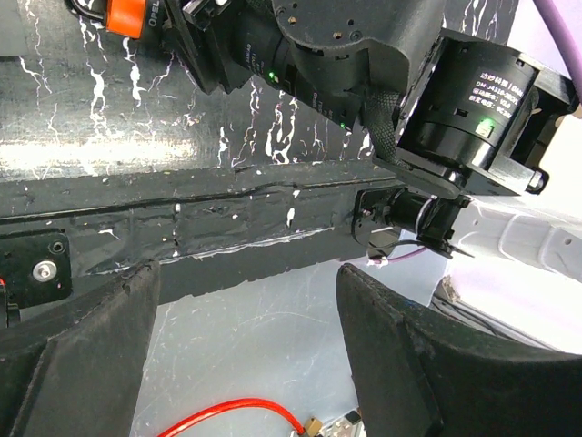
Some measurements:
In this picture, how far from the camera is point column 152, row 35?
Options: 615 millimetres | 100 millimetres | 336 millimetres | 183 millimetres

336 millimetres

Need the farther of point column 125, row 319 and point column 320, row 255 from the camera.
Options: point column 320, row 255 | point column 125, row 319

point column 320, row 255

Point column 7, row 395: less than 130 millimetres from camera?
Options: Yes | No

Yes

How much distance separates the camera from point column 517, row 106?
Options: 435 millimetres | 218 millimetres | 867 millimetres

218 millimetres

How far from the camera would you say point column 455, row 134 is?
Options: 735 millimetres | 325 millimetres | 489 millimetres | 216 millimetres

216 millimetres

Guess how far point column 369, row 244 is from the lens.
Options: 346 millimetres | 668 millimetres

668 millimetres

I want to know how far point column 517, row 106 is from point column 455, row 134.
Options: 18 millimetres | 36 millimetres

36 millimetres

